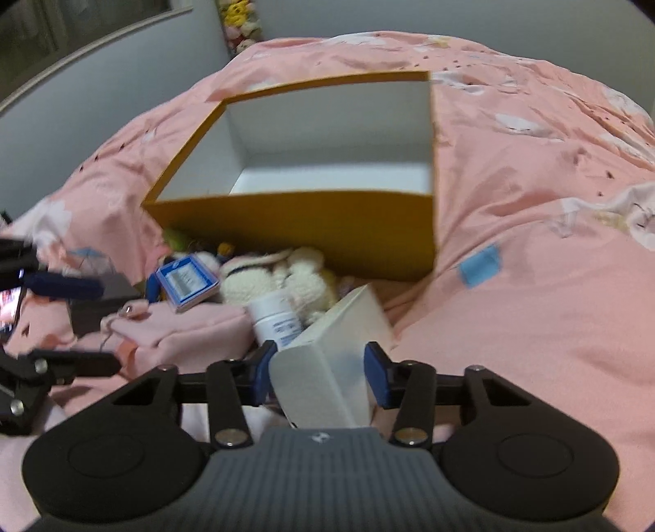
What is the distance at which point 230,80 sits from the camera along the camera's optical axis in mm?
590

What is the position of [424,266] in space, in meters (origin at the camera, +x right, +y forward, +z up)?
(0.087, 0.255, 0.007)

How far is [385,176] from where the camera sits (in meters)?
0.37

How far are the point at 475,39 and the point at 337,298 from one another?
217.0cm

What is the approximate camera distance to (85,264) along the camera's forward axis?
0.966 ft

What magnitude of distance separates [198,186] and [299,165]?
146 mm

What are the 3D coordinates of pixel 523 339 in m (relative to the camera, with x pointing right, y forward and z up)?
(0.097, 0.123, -0.031)

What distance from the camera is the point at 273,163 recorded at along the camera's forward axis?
0.44 meters

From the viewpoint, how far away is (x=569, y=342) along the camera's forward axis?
0.10 m

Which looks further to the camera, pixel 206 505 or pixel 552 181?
pixel 552 181

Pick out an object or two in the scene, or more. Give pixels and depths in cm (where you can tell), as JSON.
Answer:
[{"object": "barcode card", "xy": [186, 282], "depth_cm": 22.2}, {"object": "white rectangular box", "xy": [327, 351]}, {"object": "cream knitted plush toy", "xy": [283, 274], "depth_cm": 25.6}, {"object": "small white labelled bottle", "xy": [275, 316], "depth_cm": 19.5}]

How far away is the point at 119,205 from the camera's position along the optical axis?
12.61 inches

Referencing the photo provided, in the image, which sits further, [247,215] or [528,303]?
[247,215]

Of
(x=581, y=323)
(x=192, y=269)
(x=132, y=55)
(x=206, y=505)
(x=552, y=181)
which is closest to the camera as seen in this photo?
(x=206, y=505)

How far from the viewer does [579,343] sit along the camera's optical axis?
0.10 metres

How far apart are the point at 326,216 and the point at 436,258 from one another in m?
0.10

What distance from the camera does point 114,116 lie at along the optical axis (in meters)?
1.19

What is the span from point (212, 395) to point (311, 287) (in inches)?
6.57
